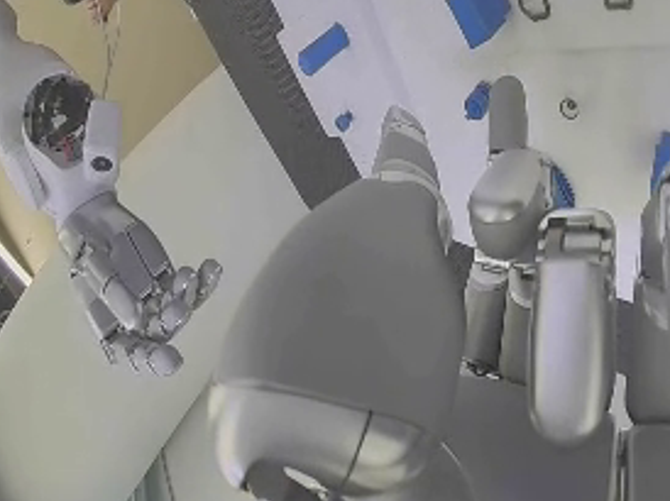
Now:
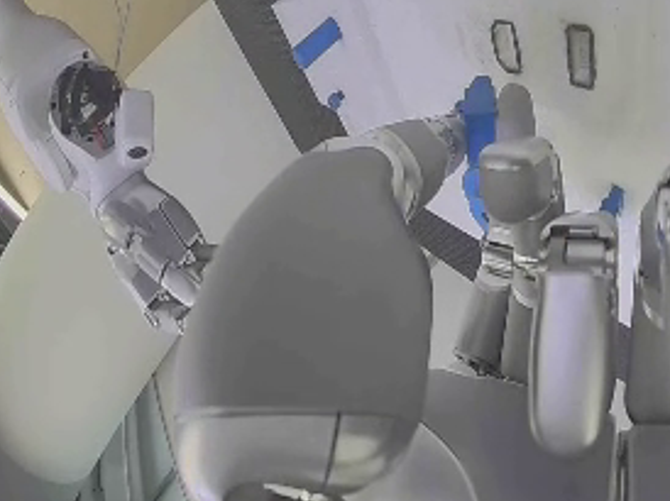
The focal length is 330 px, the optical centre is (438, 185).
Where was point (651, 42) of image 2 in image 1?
out of view
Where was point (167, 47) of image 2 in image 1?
[173, 115]
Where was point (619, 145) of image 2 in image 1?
[666, 74]
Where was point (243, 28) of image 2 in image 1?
[247, 76]
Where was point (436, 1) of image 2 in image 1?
out of view
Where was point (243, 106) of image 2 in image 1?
[250, 173]
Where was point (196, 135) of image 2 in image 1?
[204, 203]
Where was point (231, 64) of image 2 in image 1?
[237, 132]
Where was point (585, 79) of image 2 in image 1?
out of view
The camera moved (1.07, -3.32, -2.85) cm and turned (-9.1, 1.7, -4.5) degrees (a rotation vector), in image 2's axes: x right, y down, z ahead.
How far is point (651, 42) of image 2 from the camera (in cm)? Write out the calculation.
Same point in image 1: out of view, so can't triangulate
Depth by eye ≈ 10.4 cm
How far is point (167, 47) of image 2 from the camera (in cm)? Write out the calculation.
Same point in image 1: (173, 115)
Lens distortion: too large to triangulate
Depth by eye ≈ 100.7 cm
